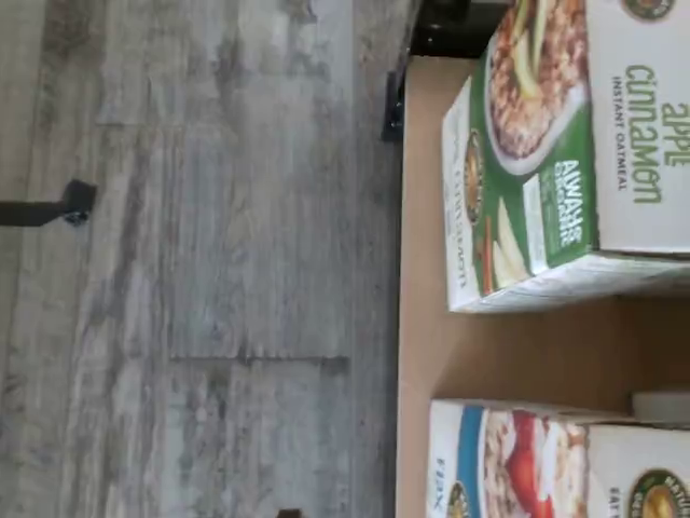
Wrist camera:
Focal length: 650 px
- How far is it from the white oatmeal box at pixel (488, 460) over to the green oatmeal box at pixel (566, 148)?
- 5.3 inches
